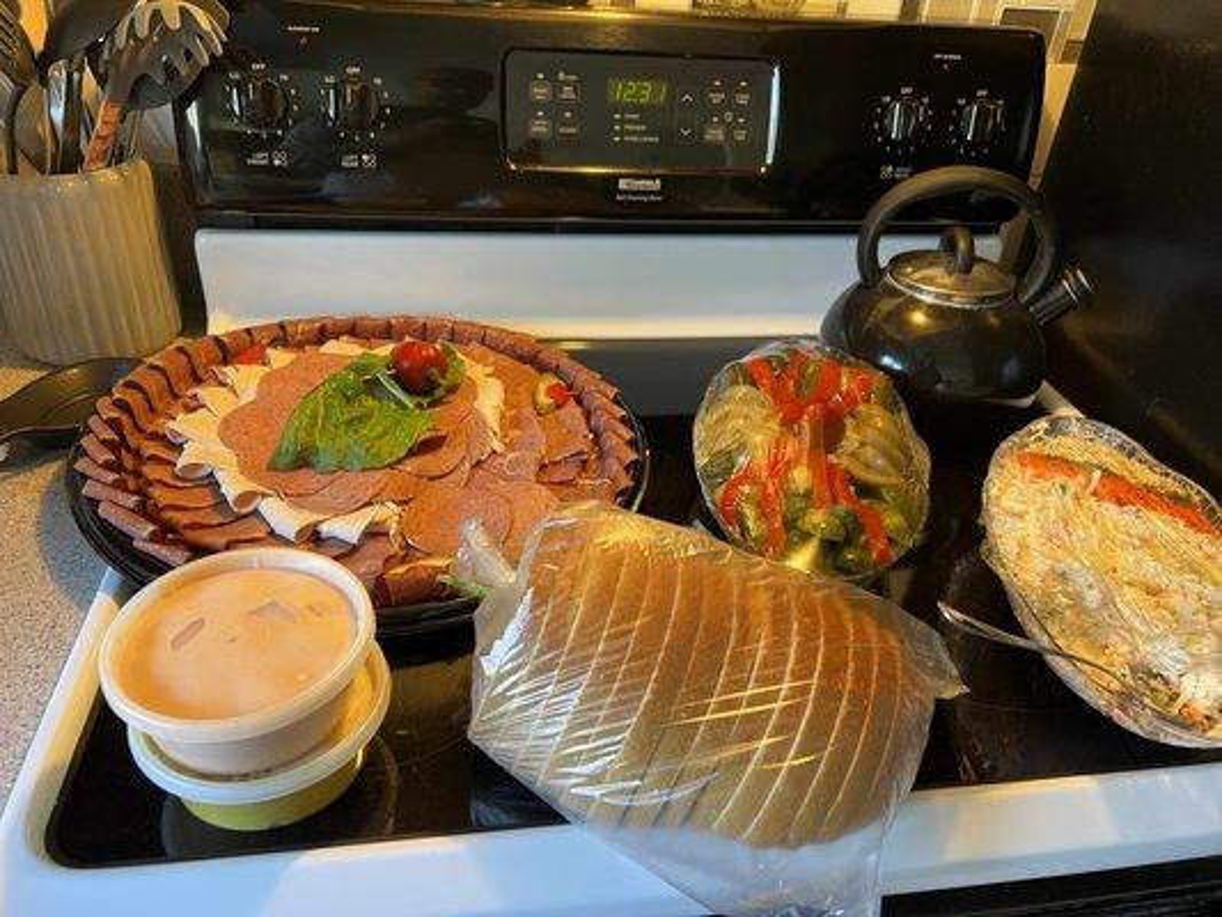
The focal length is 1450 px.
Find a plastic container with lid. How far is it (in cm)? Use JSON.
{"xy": [257, 725], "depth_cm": 61.1}
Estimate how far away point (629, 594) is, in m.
0.66
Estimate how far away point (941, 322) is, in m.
0.88
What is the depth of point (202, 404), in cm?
84.6
